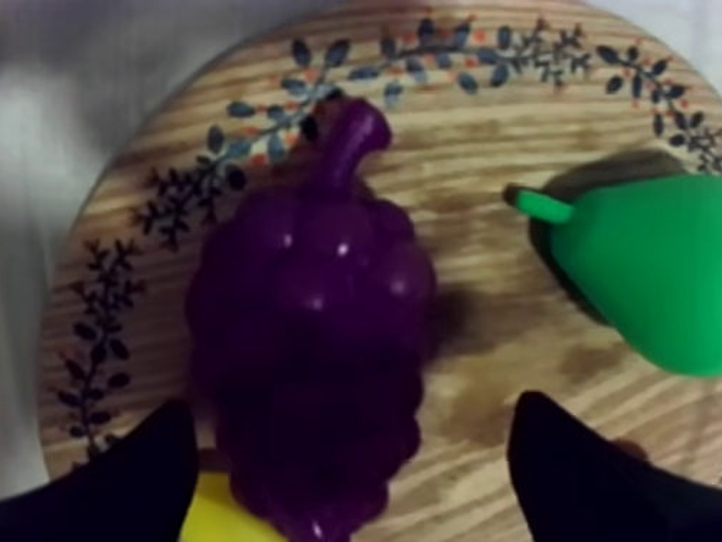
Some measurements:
Is pixel (544, 391) set back farther from the camera than pixel (363, 451)? Yes or no?
=> yes
Which one is farther, camera-wise: pixel (303, 332) or pixel (660, 446)?
=> pixel (660, 446)
Looking from the camera, how much further away is pixel (307, 38) than pixel (290, 490), in cm?
=> 3.2
